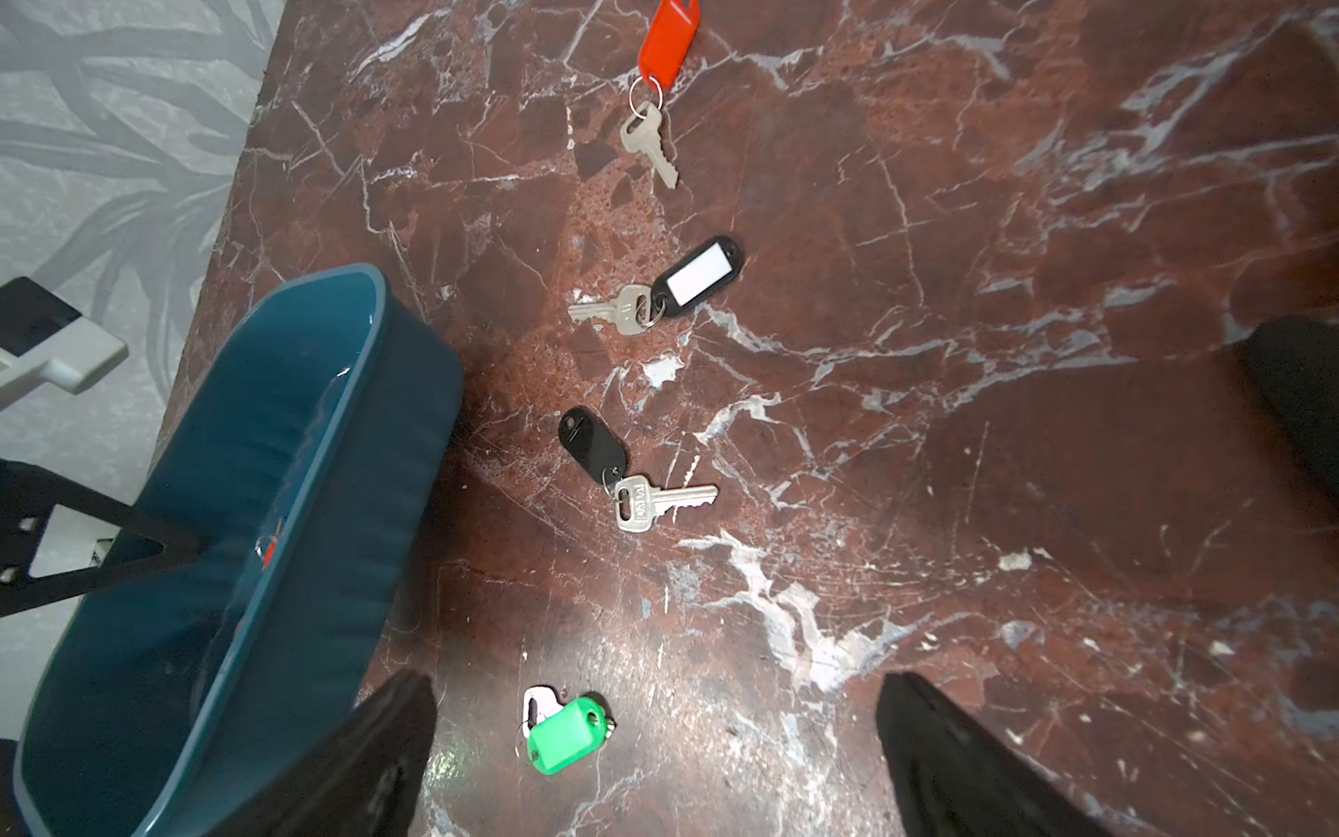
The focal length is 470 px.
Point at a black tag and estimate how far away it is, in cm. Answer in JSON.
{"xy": [708, 268], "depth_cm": 22.6}
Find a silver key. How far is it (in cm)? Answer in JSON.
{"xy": [639, 501], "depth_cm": 23.0}
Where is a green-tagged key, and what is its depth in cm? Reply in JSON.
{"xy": [569, 730], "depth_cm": 22.7}
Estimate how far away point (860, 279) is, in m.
0.199
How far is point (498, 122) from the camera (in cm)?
31.3
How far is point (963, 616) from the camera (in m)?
0.169
